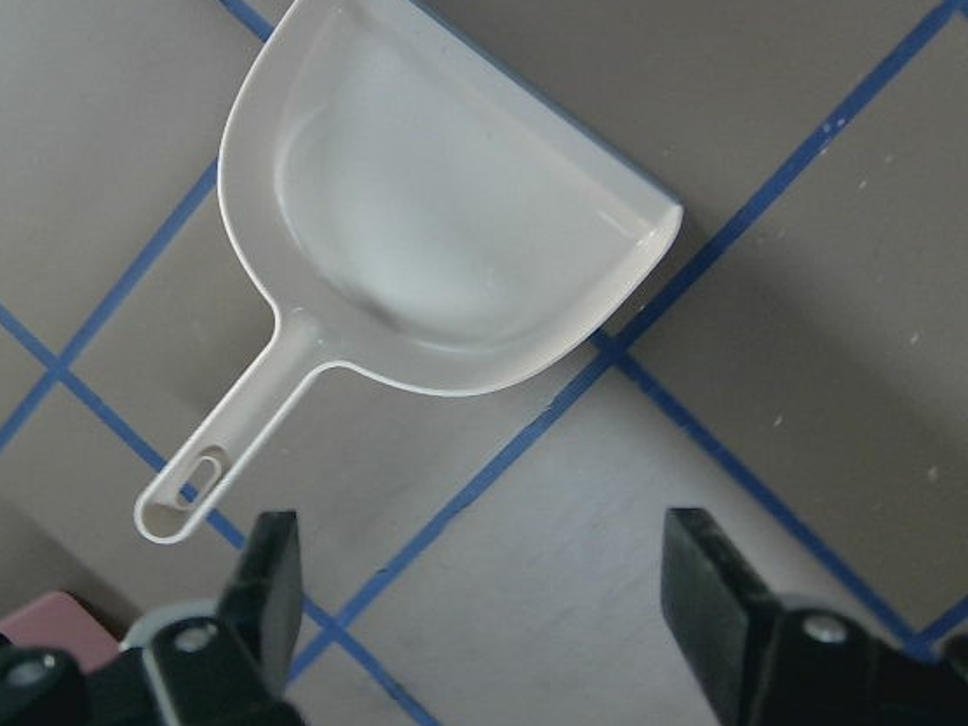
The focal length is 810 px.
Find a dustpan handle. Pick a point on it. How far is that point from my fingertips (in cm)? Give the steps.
Where the fingertips would meet: at (483, 533), depth ~ 15.9 cm
Dustpan handle: at (176, 502), depth ~ 41.6 cm
Ahead = object depth - fingertip depth = 41.6 - 15.9 = 25.7 cm
Right of the fingertips ~ -13.8 cm
Down from the fingertips ~ 4.6 cm
Straight-line distance = sqrt(ahead**2 + right**2 + down**2) = sqrt(25.7**2 + (-13.8)**2 + 4.6**2) = 29.5 cm
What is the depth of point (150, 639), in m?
0.104
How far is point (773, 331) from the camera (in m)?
0.437
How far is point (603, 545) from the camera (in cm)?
46.9
